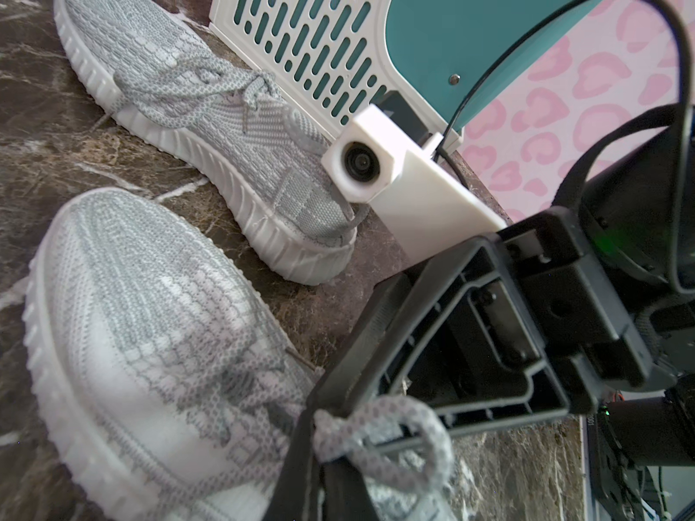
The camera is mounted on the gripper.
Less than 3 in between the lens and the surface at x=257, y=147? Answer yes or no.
no
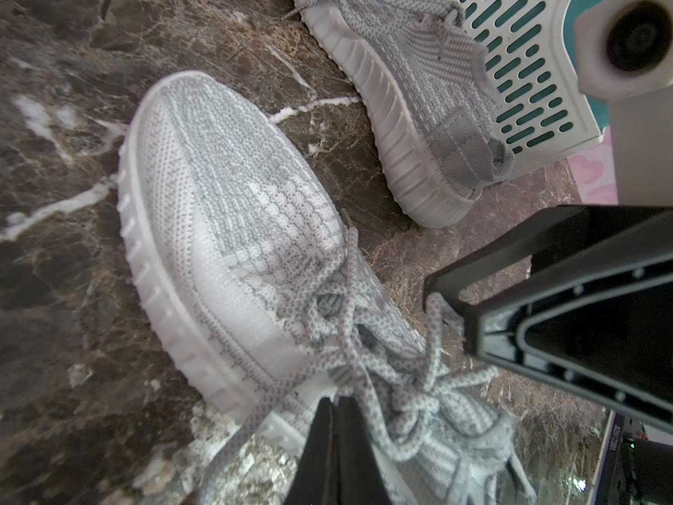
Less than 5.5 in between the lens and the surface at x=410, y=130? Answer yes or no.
no
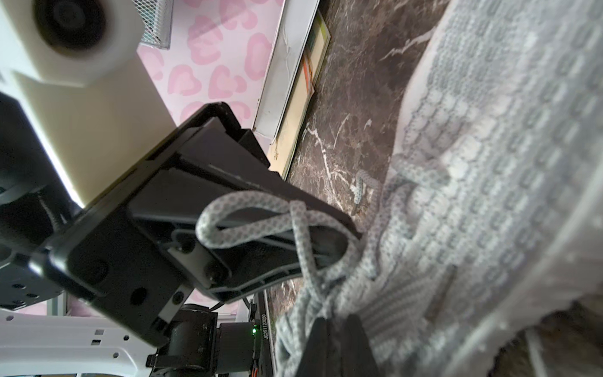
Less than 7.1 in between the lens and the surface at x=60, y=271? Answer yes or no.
yes
